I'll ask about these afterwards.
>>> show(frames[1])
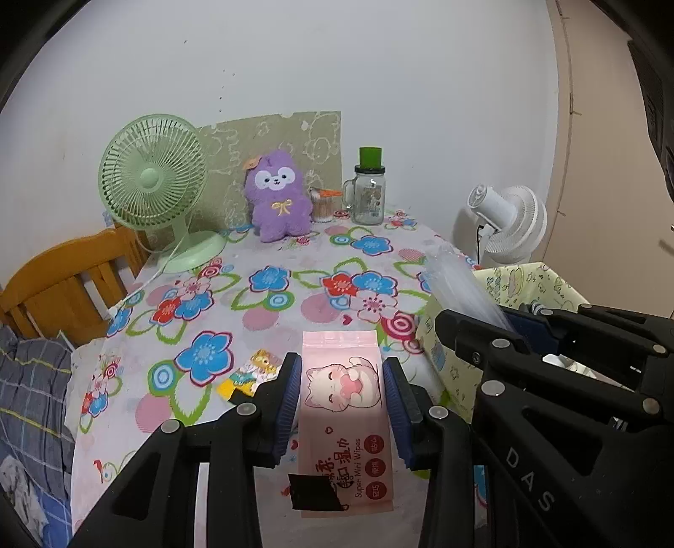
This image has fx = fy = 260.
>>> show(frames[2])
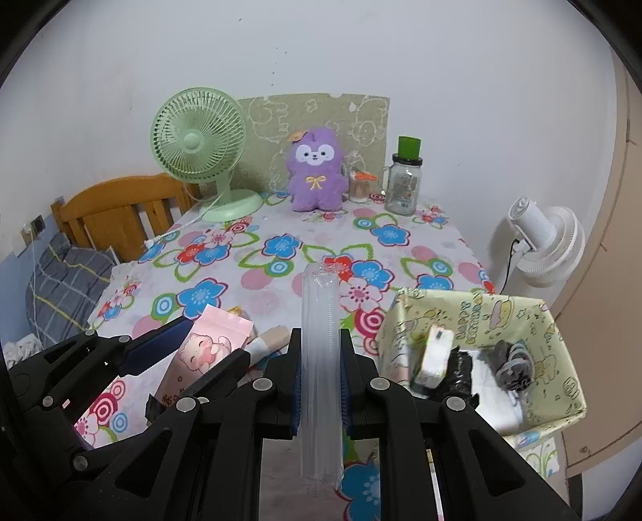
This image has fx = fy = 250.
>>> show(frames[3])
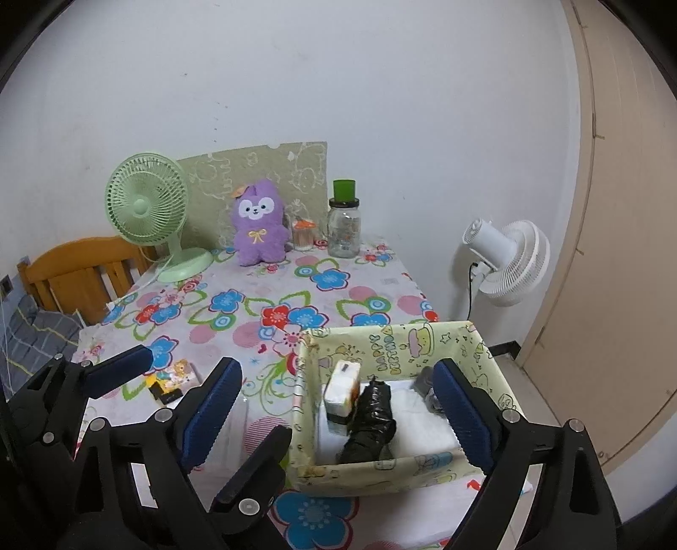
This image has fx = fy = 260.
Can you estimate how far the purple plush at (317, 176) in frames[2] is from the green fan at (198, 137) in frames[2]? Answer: 278 millimetres
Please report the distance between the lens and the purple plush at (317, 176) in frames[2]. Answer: 535 millimetres
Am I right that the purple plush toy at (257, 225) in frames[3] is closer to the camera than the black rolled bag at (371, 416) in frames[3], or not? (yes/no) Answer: no
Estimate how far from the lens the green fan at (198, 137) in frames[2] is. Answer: 382 millimetres
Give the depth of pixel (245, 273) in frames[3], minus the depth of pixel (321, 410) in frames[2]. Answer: 496 millimetres
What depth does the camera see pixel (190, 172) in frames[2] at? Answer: 438 millimetres
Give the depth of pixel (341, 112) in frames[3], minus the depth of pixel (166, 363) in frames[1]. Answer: 293 millimetres
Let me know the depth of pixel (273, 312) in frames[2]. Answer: 335 millimetres
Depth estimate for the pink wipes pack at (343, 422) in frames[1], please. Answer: 102 millimetres
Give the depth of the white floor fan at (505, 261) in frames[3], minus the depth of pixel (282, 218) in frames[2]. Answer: 95 millimetres
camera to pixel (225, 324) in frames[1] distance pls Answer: 343 millimetres
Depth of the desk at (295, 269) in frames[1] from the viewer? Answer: 457 millimetres
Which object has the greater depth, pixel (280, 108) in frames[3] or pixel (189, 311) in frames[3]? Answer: pixel (280, 108) in frames[3]
